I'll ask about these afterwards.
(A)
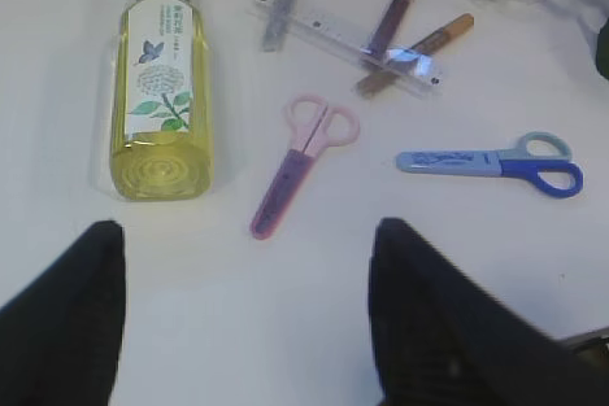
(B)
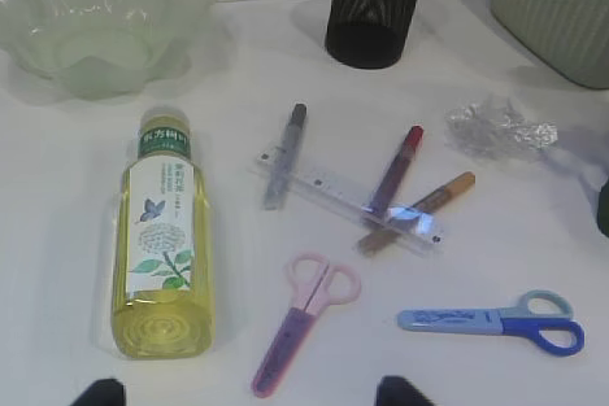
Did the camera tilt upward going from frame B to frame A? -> no
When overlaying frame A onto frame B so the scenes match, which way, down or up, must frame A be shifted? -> down
